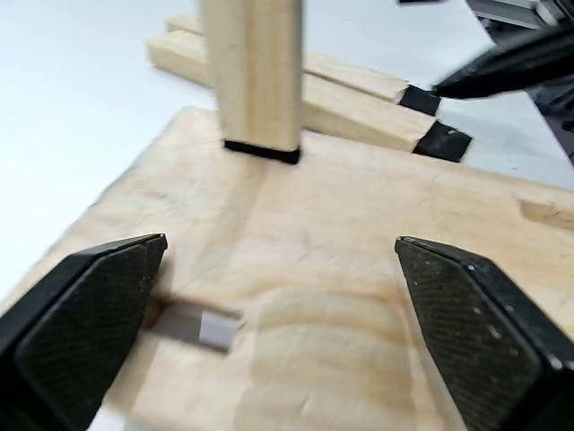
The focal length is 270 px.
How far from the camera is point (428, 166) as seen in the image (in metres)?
0.136

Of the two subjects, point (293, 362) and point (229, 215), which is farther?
point (229, 215)

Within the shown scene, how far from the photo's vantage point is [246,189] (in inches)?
4.63

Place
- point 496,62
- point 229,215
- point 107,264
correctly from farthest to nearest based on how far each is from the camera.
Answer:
point 496,62, point 229,215, point 107,264

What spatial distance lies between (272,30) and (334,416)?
0.397 feet

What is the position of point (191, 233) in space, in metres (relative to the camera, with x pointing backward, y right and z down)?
(-0.103, -0.036, 0.002)

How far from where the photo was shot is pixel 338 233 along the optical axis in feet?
0.353

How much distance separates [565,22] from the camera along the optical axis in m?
0.136

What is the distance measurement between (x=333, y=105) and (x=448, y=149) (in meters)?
0.076

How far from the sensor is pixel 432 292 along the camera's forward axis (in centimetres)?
7.2

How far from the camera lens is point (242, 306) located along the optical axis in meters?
0.088

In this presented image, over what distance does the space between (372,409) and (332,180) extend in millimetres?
88

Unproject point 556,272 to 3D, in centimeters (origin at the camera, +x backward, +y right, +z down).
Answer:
(-10.5, 10.5, 1.7)

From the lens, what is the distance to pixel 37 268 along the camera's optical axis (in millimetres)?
88

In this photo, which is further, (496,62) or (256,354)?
(496,62)

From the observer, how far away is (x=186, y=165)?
4.86 inches

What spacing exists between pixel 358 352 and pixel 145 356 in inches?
2.42

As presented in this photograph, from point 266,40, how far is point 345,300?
0.095m

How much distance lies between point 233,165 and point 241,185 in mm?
13

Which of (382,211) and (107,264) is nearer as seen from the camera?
(107,264)

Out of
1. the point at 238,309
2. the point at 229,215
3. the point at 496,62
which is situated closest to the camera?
the point at 238,309

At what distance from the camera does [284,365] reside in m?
0.078

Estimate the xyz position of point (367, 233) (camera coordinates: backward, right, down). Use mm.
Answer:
(-109, 32, 1)
